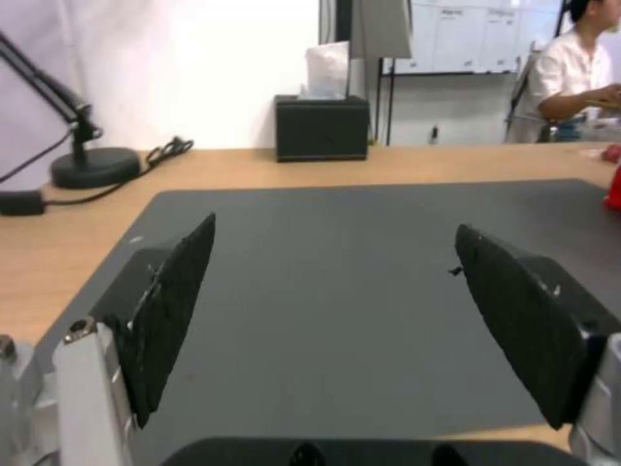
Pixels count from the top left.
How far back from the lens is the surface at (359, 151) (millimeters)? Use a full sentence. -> In camera coordinates, the surface at (359, 151) has a depth of 687 millimetres.
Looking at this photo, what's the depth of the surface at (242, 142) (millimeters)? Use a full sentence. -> The photo places the surface at (242, 142) at a depth of 770 millimetres.
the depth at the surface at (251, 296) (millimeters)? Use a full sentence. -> From the lens, the surface at (251, 296) is about 316 millimetres away.
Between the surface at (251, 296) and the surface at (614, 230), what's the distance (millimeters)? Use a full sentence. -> The direct distance between the surface at (251, 296) and the surface at (614, 230) works out to 502 millimetres.
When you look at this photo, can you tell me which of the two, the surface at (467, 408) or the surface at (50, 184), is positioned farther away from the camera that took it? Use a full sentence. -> Between the surface at (467, 408) and the surface at (50, 184), the object deeper in the scene is the surface at (50, 184).
